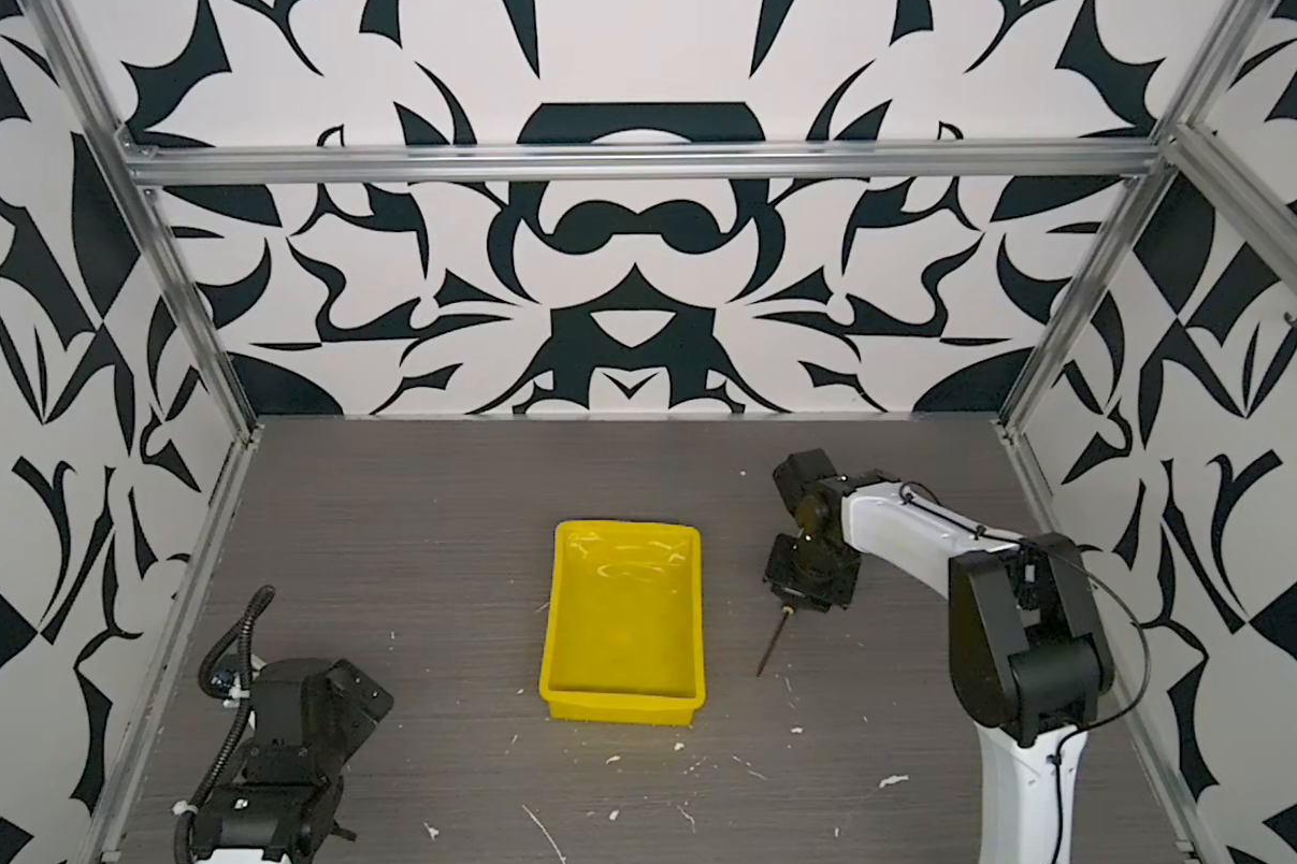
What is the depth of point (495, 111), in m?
0.926
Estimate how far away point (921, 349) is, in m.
1.187
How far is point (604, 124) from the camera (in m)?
0.944
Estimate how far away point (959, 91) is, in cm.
91.2
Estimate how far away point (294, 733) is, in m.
0.624
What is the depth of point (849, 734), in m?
0.924
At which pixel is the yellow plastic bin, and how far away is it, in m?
(621, 644), 0.992 m
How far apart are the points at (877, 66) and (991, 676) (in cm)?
67.7
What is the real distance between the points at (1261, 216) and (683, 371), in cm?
67.0
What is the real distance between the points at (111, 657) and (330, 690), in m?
0.424
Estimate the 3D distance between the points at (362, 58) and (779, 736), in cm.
87.7
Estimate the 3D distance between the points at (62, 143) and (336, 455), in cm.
52.4
